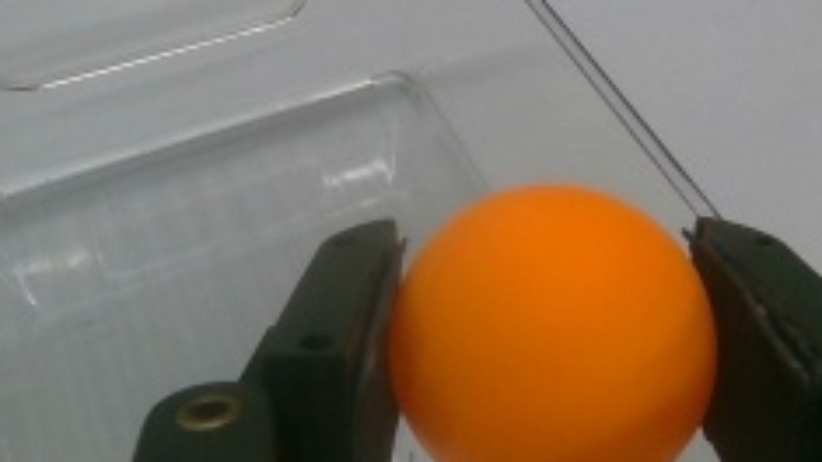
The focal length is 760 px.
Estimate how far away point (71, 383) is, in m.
0.198
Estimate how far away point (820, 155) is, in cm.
26.2
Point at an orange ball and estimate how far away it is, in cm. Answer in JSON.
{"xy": [550, 323], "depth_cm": 7.0}
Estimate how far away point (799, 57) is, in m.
0.289
